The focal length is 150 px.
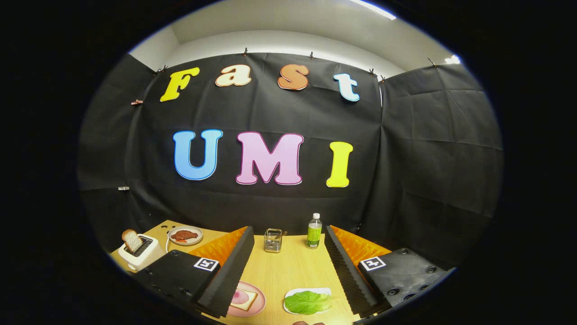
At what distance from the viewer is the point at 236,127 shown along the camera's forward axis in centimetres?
73.5

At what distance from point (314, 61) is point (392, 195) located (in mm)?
1230

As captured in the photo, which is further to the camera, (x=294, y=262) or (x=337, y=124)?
(x=337, y=124)

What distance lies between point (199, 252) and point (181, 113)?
982 mm

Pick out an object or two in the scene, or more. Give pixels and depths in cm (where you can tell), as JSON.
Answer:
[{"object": "pink plate", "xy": [257, 307]}, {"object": "white tray", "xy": [325, 291]}, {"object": "bottle", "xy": [314, 230], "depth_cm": 57.1}, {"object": "small metal rack", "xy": [273, 240], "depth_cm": 57.1}]

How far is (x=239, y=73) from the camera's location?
0.726m

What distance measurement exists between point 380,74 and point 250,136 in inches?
55.88

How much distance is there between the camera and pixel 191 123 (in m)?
0.689

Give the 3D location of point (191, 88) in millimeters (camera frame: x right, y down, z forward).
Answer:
(-672, -612, 672)

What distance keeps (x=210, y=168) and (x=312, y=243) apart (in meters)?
0.672

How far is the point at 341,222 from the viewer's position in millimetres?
871

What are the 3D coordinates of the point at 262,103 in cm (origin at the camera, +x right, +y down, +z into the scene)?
(-17.1, -42.1, 75.1)

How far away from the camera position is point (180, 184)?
2.256 feet

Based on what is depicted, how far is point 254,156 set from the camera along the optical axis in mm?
752

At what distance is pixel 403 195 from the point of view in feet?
2.407

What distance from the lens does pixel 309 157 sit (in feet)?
2.652

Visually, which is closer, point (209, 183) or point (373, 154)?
point (209, 183)

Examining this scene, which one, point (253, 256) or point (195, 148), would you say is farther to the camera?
point (195, 148)
